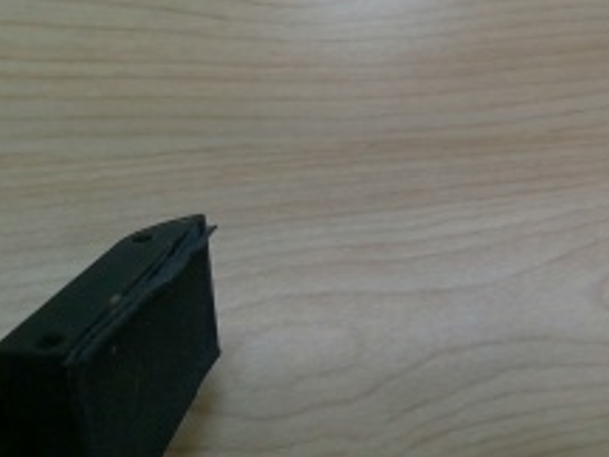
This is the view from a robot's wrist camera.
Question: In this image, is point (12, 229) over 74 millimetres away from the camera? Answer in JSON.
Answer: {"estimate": true}

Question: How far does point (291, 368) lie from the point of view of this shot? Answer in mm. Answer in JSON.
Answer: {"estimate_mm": 115}

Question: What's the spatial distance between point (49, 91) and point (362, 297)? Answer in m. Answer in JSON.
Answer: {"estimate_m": 0.08}

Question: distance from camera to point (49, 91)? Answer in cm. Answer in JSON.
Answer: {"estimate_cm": 14}

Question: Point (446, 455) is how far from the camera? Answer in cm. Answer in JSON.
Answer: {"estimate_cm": 11}

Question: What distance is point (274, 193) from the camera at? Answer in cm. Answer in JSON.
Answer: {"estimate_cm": 13}

